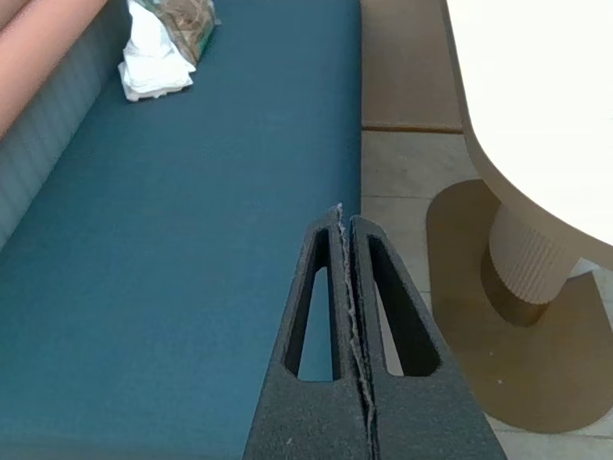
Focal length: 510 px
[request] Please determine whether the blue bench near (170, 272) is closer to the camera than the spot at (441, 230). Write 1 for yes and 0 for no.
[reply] 1
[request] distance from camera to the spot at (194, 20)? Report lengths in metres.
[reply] About 1.058m.
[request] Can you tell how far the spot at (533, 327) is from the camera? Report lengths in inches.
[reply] About 43.9in.
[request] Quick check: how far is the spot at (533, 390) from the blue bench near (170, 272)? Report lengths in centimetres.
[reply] About 77.6cm.
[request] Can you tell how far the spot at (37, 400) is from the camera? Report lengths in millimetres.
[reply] About 537mm.
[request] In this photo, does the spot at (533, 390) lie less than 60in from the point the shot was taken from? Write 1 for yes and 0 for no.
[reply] 1
